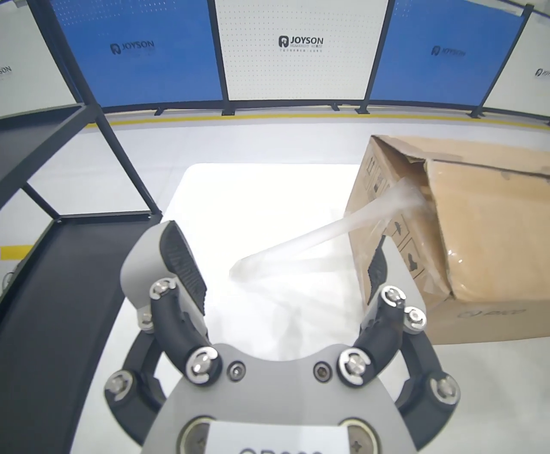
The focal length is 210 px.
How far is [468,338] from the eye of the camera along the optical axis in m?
0.241

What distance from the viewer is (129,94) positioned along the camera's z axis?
1.938 m

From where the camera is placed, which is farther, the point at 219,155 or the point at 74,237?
the point at 219,155

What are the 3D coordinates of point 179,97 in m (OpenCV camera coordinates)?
(-1.020, -1.322, 2.018)

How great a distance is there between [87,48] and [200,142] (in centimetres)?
127.4

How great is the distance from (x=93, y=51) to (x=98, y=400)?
104.72 inches

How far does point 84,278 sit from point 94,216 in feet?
0.777

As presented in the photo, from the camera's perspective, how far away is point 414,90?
6.838ft

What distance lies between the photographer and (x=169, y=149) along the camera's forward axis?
174.6 cm

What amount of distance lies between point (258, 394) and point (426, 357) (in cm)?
6.1

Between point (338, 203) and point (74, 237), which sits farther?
point (74, 237)

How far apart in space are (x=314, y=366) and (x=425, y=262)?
15.7 centimetres

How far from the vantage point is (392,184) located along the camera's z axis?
225 millimetres

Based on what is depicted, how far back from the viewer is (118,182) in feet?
4.815

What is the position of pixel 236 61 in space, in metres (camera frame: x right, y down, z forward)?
(-0.402, -1.534, 1.834)

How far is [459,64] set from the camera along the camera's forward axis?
1.872 meters

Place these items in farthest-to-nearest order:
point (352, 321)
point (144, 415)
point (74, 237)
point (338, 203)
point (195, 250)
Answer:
point (74, 237), point (338, 203), point (195, 250), point (352, 321), point (144, 415)

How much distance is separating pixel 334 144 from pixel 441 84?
147.5cm

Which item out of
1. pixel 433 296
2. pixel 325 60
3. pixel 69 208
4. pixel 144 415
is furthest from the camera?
pixel 325 60

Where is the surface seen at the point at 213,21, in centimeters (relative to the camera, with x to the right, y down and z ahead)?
(-55.1, -170.6, 159.2)

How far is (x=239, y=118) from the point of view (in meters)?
2.112

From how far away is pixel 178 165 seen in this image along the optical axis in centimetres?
161.1

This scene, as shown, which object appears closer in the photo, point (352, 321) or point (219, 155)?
point (352, 321)
